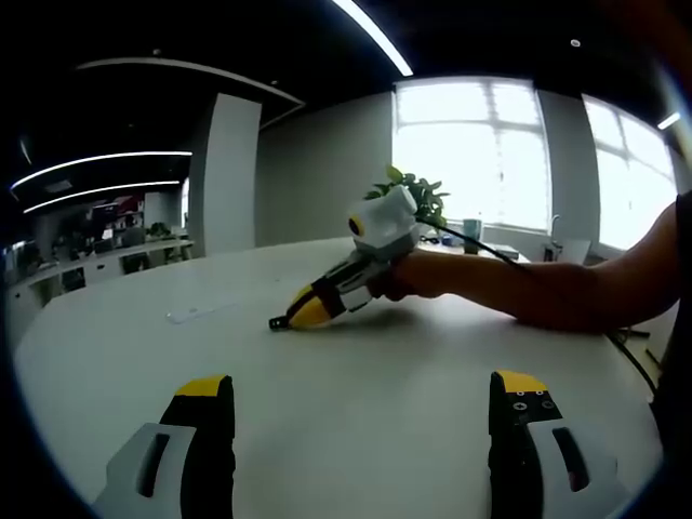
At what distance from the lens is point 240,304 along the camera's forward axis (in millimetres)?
331

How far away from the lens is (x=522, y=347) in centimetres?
20.8

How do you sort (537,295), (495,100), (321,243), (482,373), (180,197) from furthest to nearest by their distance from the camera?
1. (180,197)
2. (495,100)
3. (321,243)
4. (537,295)
5. (482,373)

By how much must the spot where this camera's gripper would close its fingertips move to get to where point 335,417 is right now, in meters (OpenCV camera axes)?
(-0.012, 0.053, 0.012)

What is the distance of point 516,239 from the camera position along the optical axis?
181.2 centimetres

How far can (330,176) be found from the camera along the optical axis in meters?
2.648

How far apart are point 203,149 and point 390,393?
259.7 cm

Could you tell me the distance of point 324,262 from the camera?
0.669 metres

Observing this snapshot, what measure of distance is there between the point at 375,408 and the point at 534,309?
24.5 centimetres

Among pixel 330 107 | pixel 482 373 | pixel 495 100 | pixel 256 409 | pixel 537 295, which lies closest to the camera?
pixel 256 409

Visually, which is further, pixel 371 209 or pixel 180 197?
pixel 180 197

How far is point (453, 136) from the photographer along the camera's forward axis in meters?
1.969

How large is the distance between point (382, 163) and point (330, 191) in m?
0.732

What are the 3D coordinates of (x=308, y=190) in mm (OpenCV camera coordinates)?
(-620, -1042, 2823)

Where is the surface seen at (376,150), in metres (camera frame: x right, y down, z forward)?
(0.235, -1.356, 2.336)

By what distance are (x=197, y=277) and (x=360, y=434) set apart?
21.08 inches

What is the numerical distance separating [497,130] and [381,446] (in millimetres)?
2645

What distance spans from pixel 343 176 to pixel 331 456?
2.759 metres

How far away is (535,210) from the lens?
66.01 inches

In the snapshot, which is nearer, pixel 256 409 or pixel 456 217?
pixel 256 409

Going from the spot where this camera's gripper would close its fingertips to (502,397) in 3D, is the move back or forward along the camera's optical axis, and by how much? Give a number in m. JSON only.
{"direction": "back", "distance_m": 0.055}

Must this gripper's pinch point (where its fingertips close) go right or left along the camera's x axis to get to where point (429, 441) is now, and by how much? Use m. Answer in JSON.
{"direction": "right", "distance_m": 0.050}

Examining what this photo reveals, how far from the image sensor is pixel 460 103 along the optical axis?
5.944 ft

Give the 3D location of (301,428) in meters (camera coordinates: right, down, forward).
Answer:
(-0.037, 0.106, 0.124)

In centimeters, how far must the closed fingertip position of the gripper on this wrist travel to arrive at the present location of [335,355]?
10.1

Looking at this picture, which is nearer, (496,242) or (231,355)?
(231,355)

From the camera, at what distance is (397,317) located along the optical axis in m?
0.307
